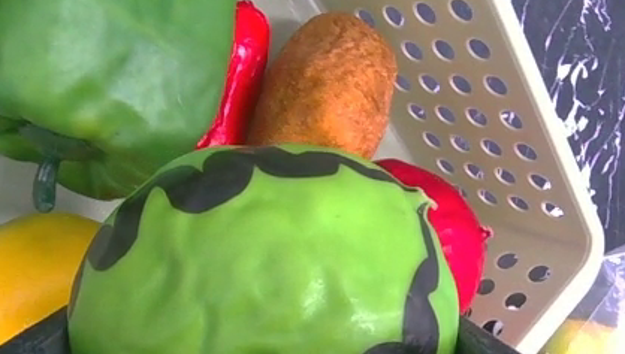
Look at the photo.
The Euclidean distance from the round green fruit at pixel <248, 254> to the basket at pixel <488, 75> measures 15 centimeters.
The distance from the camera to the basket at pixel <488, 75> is 22 centimeters.
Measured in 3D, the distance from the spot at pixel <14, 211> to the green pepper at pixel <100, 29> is 9 centimeters.
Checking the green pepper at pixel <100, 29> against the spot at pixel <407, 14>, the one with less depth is the green pepper at pixel <100, 29>.
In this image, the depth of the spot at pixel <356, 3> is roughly 24 centimeters.
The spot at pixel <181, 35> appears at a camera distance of 16 centimeters.
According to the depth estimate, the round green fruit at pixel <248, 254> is 10 centimeters from the camera.
